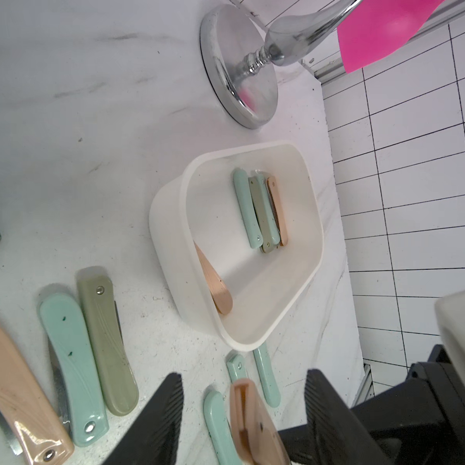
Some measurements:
Question: Along the viewing direction, how far away is the storage box at column 167, row 242?
(A) 115.0 cm (B) 20.8 cm (C) 65.1 cm (D) 36.8 cm
Answer: B

Question: Which way should I jog the tool to line it up with the storage box at column 167, row 242, left or right?
(A) right (B) left
Answer: B

